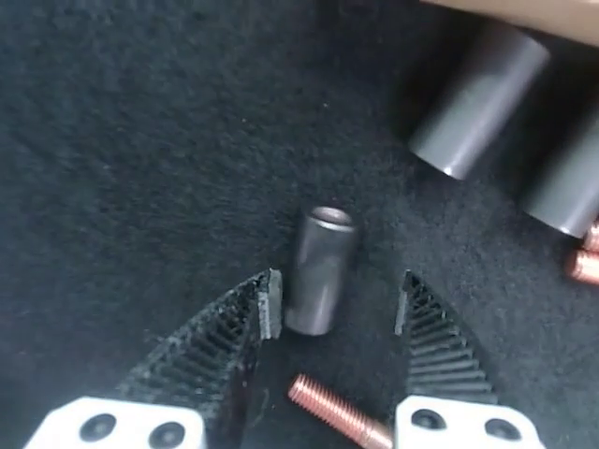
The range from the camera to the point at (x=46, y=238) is 17 cm.
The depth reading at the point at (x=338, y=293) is 14 cm.
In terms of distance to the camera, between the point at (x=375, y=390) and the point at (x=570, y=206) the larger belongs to the point at (x=375, y=390).
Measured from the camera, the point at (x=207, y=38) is 14 cm away.
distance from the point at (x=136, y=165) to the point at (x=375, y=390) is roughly 12 cm
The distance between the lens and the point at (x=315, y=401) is 16 cm.
